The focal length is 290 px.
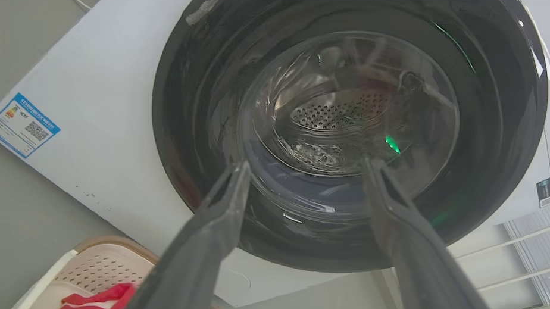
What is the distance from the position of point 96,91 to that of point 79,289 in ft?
1.064

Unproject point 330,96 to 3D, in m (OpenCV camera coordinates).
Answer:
(0.082, -0.085, 0.422)

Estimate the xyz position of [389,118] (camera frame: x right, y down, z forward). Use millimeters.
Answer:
(174, -55, 424)

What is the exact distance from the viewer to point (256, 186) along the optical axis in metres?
0.457

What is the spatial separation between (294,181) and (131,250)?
267 millimetres

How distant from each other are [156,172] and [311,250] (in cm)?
28.4

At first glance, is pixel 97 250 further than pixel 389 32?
Yes

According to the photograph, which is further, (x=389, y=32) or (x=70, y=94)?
(x=70, y=94)

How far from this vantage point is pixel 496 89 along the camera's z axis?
0.312 meters

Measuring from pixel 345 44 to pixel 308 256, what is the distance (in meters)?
0.349

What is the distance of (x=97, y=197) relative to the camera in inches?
21.73

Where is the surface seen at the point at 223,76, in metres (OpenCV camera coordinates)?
(-0.061, -0.094, 0.361)

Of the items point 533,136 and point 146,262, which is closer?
point 533,136

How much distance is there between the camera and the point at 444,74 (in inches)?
13.03

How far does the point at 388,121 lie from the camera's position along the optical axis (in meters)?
0.427

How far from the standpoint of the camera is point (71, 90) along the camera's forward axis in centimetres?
43.3

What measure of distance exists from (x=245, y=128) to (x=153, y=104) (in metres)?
0.121

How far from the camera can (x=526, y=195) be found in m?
0.429

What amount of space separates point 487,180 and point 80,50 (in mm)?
573

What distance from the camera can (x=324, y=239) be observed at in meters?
0.492

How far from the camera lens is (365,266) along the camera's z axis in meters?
0.490
